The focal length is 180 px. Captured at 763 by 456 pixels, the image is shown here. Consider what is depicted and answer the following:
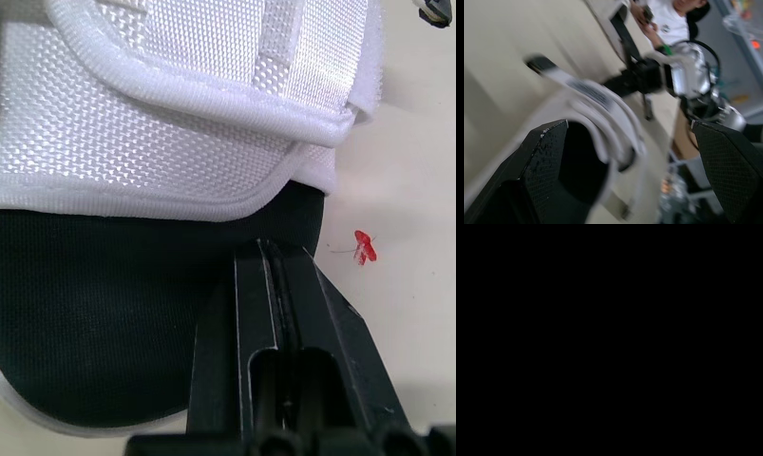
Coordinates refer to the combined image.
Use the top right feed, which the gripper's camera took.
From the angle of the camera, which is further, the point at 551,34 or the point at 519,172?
the point at 551,34

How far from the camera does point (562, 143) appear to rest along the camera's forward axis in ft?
0.313

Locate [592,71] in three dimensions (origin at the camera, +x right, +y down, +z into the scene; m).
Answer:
(-0.035, -0.068, 0.304)

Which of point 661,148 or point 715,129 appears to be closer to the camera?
point 715,129

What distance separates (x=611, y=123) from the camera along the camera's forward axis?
14.4cm

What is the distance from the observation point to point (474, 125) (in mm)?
140

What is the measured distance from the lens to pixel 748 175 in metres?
0.060

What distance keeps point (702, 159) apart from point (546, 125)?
7.9 cm

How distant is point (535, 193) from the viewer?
0.064 m

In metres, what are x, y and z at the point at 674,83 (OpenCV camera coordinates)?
(0.072, -0.034, 0.217)

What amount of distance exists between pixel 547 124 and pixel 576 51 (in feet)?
0.765

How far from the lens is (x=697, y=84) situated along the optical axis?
0.693ft

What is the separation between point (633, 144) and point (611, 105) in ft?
0.123

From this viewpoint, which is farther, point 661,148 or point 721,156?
point 661,148

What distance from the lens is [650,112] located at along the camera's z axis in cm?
27.4

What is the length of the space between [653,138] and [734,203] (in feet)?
1.009

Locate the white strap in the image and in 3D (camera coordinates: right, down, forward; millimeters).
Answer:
[599, 100], at (-11, -9, 146)

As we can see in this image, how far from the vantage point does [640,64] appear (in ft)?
0.803
